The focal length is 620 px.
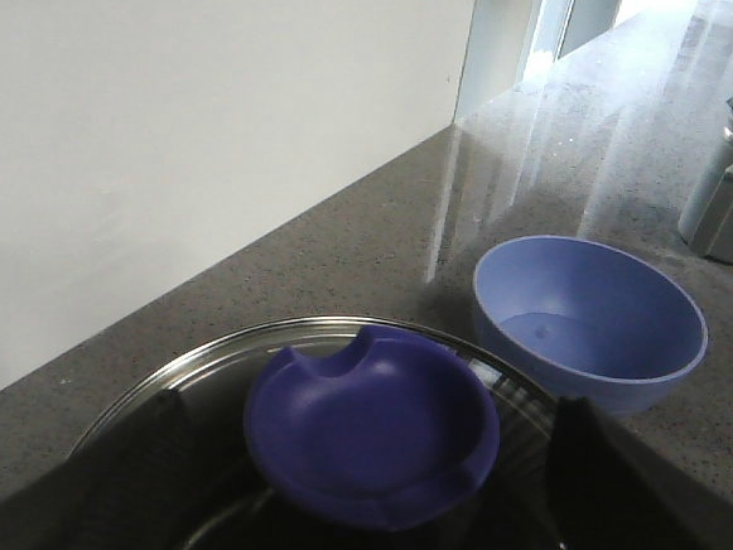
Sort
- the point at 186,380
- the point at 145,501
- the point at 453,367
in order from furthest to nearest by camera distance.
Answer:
the point at 186,380 → the point at 453,367 → the point at 145,501

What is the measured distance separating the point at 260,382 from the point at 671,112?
89.5cm

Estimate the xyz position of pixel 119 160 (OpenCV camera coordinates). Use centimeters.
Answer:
(-15.0, -6.9, 38.0)

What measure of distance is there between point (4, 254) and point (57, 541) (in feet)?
1.06

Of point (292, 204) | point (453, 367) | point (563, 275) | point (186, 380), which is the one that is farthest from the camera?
point (292, 204)

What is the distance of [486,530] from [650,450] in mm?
91

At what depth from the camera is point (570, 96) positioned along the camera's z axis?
893 millimetres

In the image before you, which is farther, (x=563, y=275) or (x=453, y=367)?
(x=563, y=275)

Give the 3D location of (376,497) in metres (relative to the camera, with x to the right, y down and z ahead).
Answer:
(0.002, 0.049, 0.138)

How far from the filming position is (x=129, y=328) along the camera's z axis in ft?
1.39

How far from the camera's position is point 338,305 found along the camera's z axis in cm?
47.0

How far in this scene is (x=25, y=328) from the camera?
375 mm

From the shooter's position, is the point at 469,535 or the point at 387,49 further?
the point at 387,49

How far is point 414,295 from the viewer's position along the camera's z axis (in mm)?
490

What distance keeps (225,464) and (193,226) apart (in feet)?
0.92

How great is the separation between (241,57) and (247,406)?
1.110 feet

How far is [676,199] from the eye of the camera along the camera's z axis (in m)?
0.67

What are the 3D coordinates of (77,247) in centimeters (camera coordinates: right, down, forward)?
(-17.5, -1.7, 38.1)

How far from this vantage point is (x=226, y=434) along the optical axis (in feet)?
0.70

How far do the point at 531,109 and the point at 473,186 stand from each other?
261 mm

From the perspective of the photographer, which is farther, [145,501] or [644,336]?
[644,336]

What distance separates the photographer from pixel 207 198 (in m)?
0.46

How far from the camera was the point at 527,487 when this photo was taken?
0.19 meters
